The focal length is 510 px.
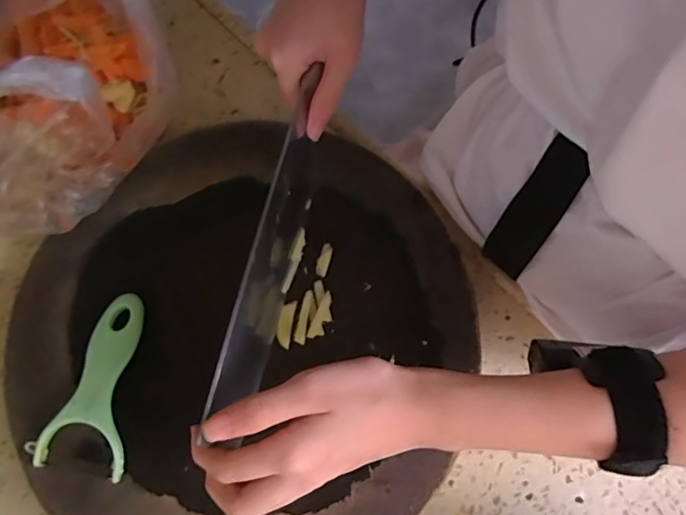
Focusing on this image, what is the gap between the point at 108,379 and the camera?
13.57 inches

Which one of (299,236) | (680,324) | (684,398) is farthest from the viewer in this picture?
(299,236)

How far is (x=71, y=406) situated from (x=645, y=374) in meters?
0.34

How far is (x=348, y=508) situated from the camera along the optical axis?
1.083 ft

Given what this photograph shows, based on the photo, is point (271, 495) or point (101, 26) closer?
point (271, 495)

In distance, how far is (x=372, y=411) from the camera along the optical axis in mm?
258

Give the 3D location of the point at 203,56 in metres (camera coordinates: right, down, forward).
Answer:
(-0.137, -0.197, 0.498)

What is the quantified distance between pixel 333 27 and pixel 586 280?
0.22 m

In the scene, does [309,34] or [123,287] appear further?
[123,287]

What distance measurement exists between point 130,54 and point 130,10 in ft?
0.17

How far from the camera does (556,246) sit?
1.066 ft

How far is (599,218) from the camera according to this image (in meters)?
0.29

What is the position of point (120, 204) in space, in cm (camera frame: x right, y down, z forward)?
(-17.6, -4.2, 40.2)

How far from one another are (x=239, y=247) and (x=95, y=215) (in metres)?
0.11

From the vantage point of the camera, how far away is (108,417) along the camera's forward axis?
0.34 meters

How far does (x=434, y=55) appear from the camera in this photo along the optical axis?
1.55 metres

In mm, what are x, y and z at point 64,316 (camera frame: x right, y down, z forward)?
(-206, 44, 376)

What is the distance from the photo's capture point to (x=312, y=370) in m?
0.26

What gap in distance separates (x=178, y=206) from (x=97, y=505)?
217 millimetres

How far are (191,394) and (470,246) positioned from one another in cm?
25.1

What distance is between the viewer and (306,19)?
309 mm

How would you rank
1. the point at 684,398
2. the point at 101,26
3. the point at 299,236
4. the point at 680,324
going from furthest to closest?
the point at 101,26
the point at 299,236
the point at 680,324
the point at 684,398

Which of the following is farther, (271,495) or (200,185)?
(200,185)
